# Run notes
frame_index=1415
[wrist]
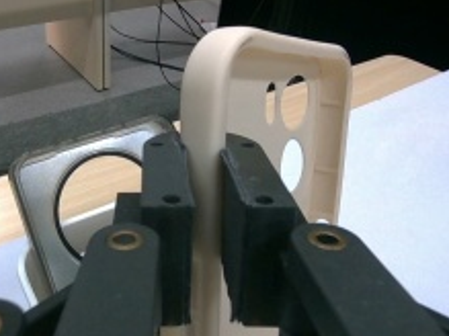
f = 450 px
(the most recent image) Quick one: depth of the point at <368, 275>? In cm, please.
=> Roughly 6.7cm
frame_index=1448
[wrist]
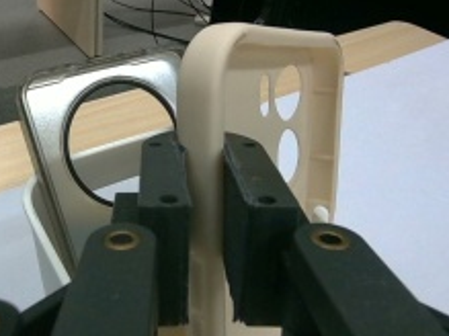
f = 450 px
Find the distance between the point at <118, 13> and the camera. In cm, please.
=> Roughly 202.7cm
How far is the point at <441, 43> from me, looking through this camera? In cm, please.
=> Roughly 58.5cm
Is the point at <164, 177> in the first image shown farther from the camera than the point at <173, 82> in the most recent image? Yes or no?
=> No
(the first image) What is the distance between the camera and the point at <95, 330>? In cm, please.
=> Roughly 5.3cm
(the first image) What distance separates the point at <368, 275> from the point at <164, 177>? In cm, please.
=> Roughly 4.1cm
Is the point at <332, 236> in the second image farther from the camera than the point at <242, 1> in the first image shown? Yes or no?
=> No
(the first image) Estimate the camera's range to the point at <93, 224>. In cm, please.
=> Roughly 19.9cm
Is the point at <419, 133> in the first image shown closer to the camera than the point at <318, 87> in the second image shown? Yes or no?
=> No
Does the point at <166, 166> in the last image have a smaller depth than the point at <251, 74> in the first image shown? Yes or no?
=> Yes
